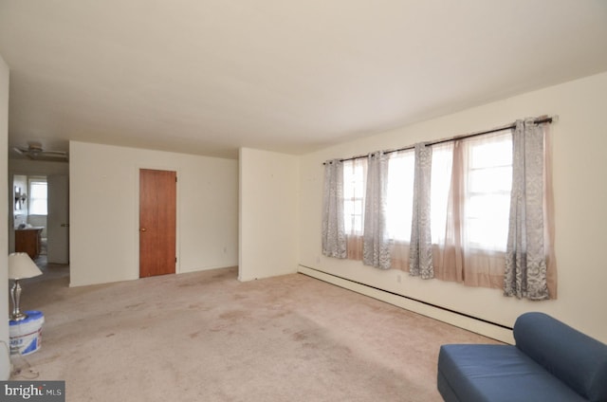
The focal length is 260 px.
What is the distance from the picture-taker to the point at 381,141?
13.3ft

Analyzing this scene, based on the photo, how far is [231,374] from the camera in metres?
2.16

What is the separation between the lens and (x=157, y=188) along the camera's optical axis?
5379 mm

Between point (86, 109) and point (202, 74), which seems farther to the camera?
point (86, 109)

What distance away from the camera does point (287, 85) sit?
249 centimetres

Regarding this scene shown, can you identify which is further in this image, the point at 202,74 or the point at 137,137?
the point at 137,137

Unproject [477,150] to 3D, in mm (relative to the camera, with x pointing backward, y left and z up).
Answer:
(-2953, -1967, 574)

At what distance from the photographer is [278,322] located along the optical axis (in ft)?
10.4

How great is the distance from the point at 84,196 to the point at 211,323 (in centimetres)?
360

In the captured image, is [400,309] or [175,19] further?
[400,309]

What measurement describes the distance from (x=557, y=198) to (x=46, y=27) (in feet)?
14.0

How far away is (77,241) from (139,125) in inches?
103

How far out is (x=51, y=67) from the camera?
7.16ft

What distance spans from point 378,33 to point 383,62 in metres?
0.37

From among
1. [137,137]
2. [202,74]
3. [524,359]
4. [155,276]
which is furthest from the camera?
[155,276]

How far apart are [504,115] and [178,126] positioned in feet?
13.4

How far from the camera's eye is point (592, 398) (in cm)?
133

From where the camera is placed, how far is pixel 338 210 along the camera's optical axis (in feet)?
15.4

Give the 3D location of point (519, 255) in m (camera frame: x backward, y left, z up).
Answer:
(-2.55, -2.11, -0.53)

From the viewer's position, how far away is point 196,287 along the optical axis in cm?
456

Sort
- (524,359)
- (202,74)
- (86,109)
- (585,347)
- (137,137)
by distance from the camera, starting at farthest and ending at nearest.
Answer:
(137,137)
(86,109)
(202,74)
(524,359)
(585,347)

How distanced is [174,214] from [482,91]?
5.56 metres

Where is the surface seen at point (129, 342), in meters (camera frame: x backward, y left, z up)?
(-2.66, 1.77, -1.44)
